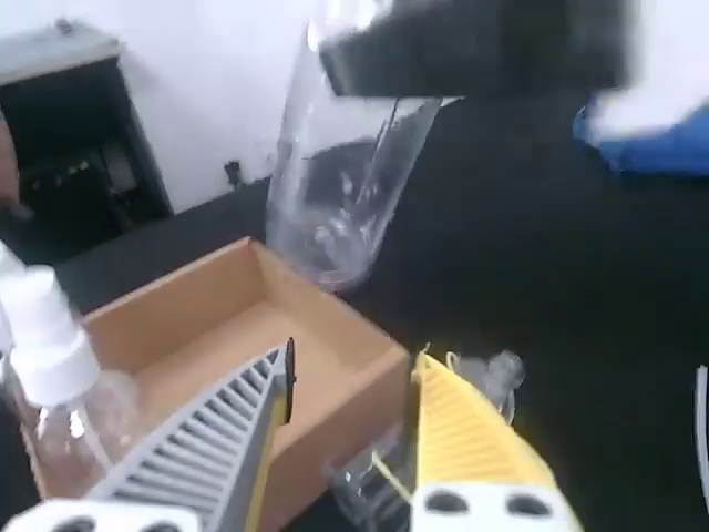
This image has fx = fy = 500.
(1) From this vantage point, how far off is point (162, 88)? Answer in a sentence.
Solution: From where the picture was taken, point (162, 88) is about 149.1 cm away.
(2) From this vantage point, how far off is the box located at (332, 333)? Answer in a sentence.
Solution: From where the picture was taken, the box located at (332, 333) is about 30.4 cm away.
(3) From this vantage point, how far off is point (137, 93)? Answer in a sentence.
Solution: From where the picture was taken, point (137, 93) is about 151.6 cm away.
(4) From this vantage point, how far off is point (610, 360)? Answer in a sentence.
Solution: From where the picture was taken, point (610, 360) is about 29.4 cm away.
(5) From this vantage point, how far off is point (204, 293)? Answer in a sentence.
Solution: From where the picture was taken, point (204, 293) is about 32.1 cm away.
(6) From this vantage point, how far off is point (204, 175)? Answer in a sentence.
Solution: From where the picture was taken, point (204, 175) is about 166.2 cm away.
